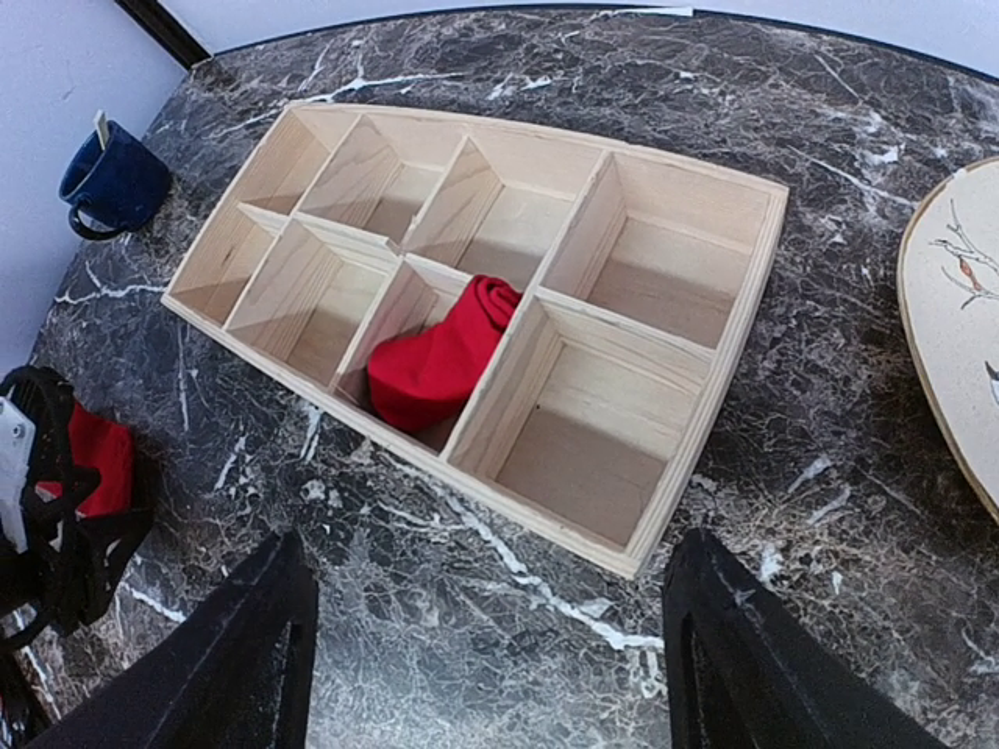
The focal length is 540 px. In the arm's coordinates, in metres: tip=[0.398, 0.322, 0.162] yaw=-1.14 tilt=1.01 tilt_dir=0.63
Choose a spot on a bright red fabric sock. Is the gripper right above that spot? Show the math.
Bright red fabric sock: pixel (425, 375)
Spot straight below the gripper: (599, 569)
Error right in the image ≈ -0.067 m
Error up in the image ≈ 0.082 m
Image right, in the arm's axes = (cos(yaw), sin(yaw)) = (cos(-1.14), sin(-1.14)) = (0.418, -0.909)
Image up, in the arm's axes = (-sin(yaw), cos(yaw)) = (0.909, 0.418)
Move = error right × image right + error up × image up = -0.067 × (0.418, -0.909) + 0.082 × (0.909, 0.418) = (0.047, 0.095) m
New position = tip + move = (0.398, 0.322) + (0.047, 0.095) = (0.445, 0.417) m
Distance to move = √(0.047² + 0.095²) = 0.106 m
Lined up (within 0.02 m)? 0.106 ≥ 0.02, so no
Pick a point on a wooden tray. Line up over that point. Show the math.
Wooden tray: pixel (615, 289)
Spot straight below the gripper: (599, 569)
Error right in the image ≈ 0.016 m
Error up in the image ≈ 0.127 m
Image right, in the arm's axes = (cos(yaw), sin(yaw)) = (cos(-1.14), sin(-1.14)) = (0.418, -0.909)
Image up, in the arm's axes = (-sin(yaw), cos(yaw)) = (0.909, 0.418)
Move = error right × image right + error up × image up = 0.016 × (0.418, -0.909) + 0.127 × (0.909, 0.418) = (0.122, 0.039) m
New position = tip + move = (0.398, 0.322) + (0.122, 0.039) = (0.520, 0.361) m
Distance to move = √(0.122² + 0.039²) = 0.128 m
Already lined up (within 0.02 m)? 0.128 ≥ 0.02, so no
